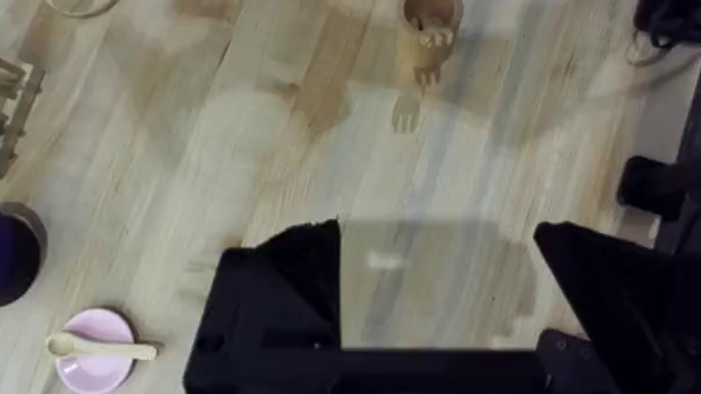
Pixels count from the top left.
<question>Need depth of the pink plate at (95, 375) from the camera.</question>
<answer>40.0 cm</answer>
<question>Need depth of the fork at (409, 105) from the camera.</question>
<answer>42.6 cm</answer>
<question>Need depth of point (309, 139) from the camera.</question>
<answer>42.8 cm</answer>
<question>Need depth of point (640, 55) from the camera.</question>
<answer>41.6 cm</answer>
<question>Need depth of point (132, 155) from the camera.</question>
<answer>43.9 cm</answer>
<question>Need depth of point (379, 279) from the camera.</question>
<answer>40.2 cm</answer>
